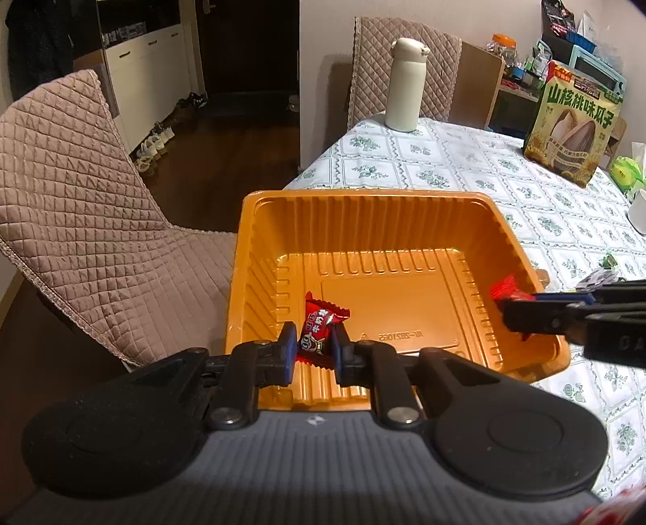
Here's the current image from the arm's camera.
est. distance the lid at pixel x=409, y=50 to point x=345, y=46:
89 cm
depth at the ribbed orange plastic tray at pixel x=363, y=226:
31 cm
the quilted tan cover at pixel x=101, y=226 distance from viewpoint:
56 cm
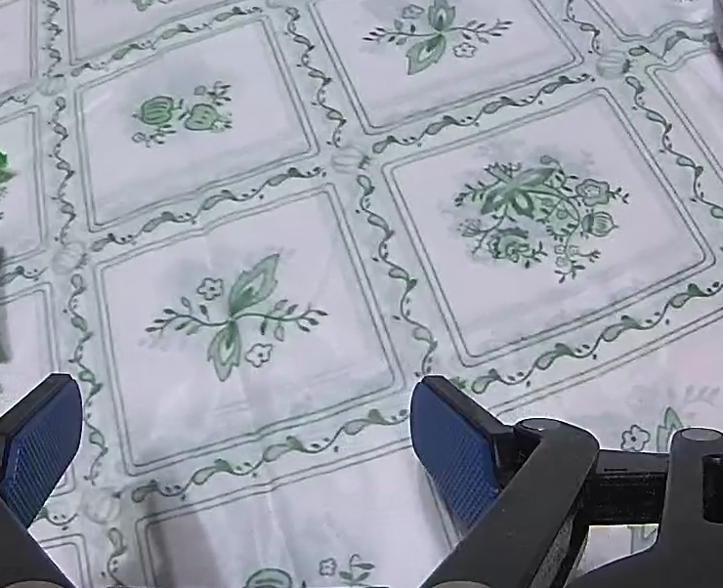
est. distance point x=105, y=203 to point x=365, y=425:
12 cm
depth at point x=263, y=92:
26 cm
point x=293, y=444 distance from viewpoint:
20 cm
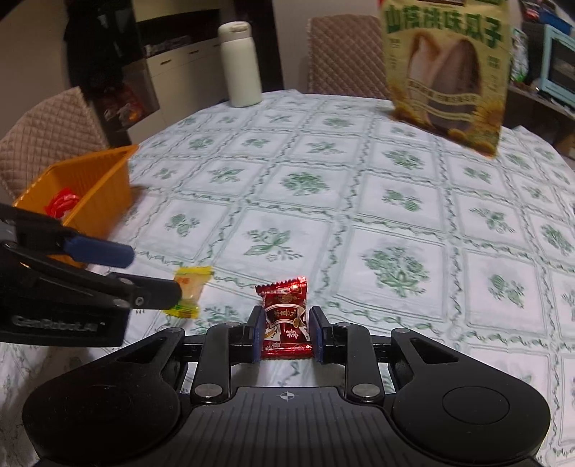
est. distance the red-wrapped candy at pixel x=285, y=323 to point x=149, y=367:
9 cm
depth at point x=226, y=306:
19 cm
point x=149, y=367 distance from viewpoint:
6 cm
